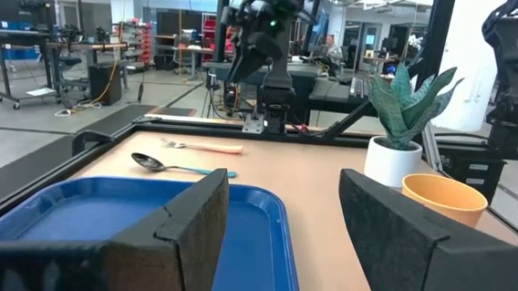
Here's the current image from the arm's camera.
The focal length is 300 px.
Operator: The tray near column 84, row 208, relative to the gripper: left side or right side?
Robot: Left
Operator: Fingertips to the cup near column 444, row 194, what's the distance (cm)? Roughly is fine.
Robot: Approximately 38 centimeters
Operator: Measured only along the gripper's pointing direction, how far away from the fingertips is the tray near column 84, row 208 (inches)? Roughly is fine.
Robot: Approximately 11 inches
